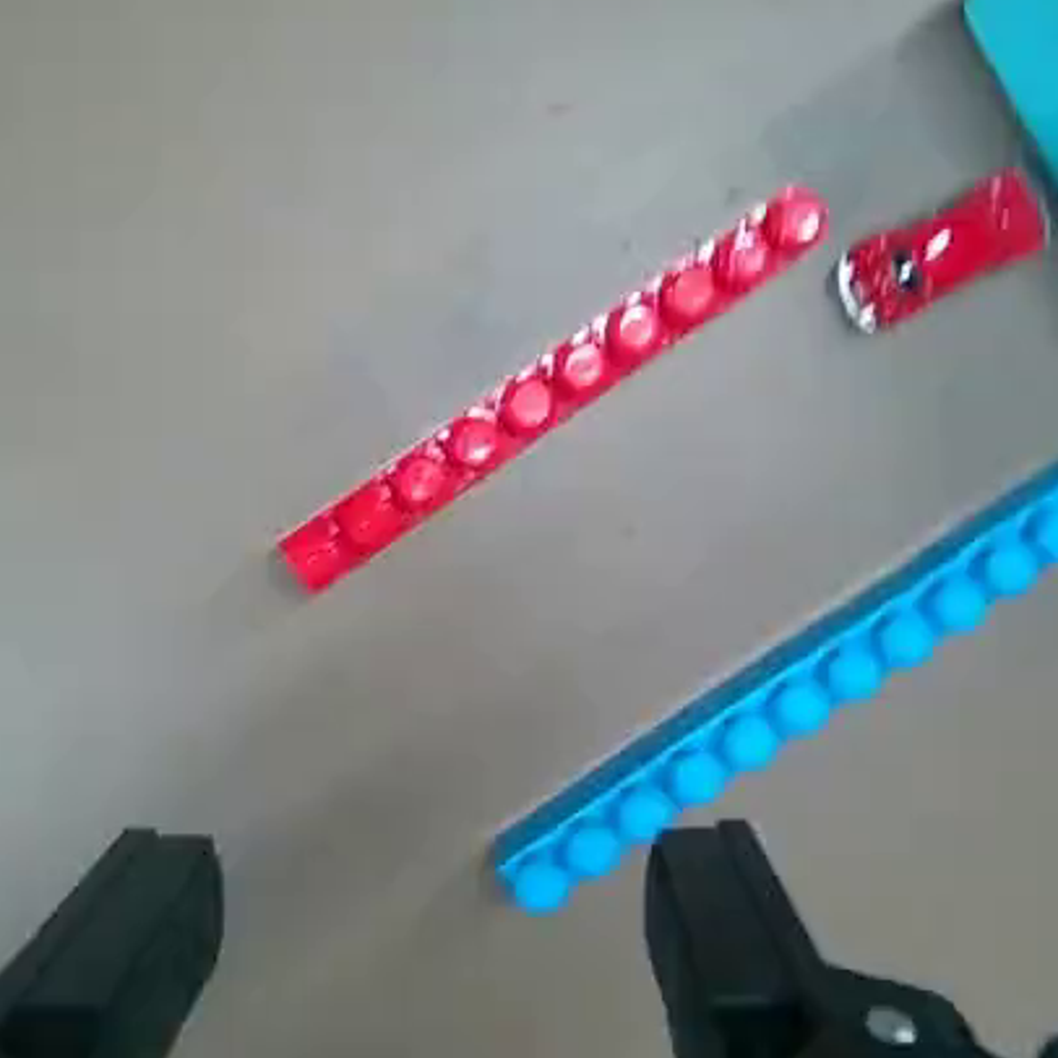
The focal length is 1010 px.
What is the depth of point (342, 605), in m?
0.52
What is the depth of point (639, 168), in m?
0.50
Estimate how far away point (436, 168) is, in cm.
49.9
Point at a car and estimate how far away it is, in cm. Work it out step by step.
Location: (944, 248)
Endpoints: (843, 301), (1038, 201)
Size in the image = √((1038 − 843)² + (301 − 201)²) = 219 px
Real size ≈ 10.2 cm
Distance = focal length × real size ÷ size in the image = 1010 × 10.2 ÷ 219 = 47.0 cm
